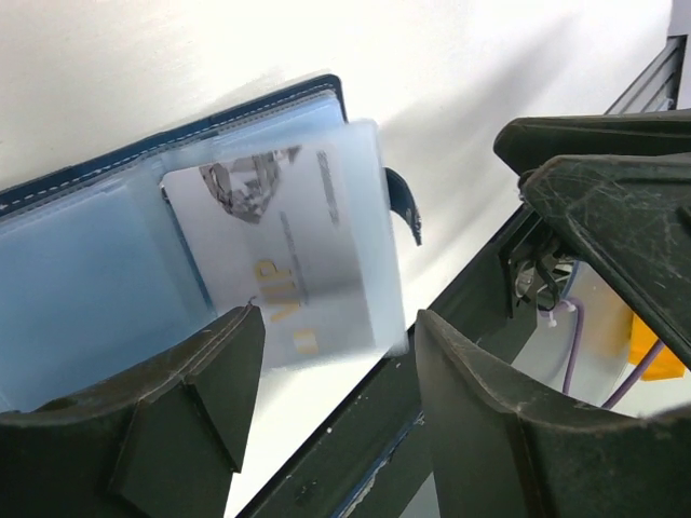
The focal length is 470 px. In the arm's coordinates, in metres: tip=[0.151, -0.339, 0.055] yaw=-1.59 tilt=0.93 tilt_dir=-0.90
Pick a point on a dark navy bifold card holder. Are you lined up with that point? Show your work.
Dark navy bifold card holder: pixel (70, 242)
Spot straight below the gripper: (293, 296)
Offset right in the image ≈ -0.061 m
Offset up in the image ≈ 0.030 m
Image right, in the arm's axes = (cos(yaw), sin(yaw)) = (cos(-1.59), sin(-1.59)) = (-0.019, -1.000)
Image up, in the arm's axes = (-sin(yaw), cos(yaw)) = (1.000, -0.019)
Move = offset right × image right + offset up × image up = -0.061 × (-0.019, -1.000) + 0.030 × (1.000, -0.019) = (0.031, 0.060) m
Target = tip + move = (0.151, -0.339) + (0.031, 0.060) = (0.182, -0.279) m
Length of the move = √(0.031² + 0.060²) = 0.068 m
Lined up (within 0.02 m)? 0.068 ≥ 0.02, so no
